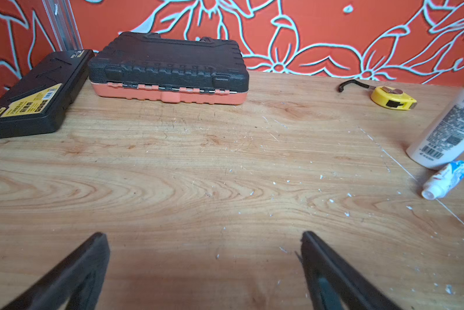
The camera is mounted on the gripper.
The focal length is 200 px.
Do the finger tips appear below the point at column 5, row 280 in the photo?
No

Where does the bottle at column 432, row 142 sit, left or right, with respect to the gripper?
Right

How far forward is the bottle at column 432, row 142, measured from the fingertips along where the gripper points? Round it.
0.16 meters

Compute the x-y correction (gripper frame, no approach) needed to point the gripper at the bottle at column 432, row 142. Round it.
Right: 0.30 meters; down: 0.04 meters

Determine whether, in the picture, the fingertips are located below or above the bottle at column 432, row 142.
Below

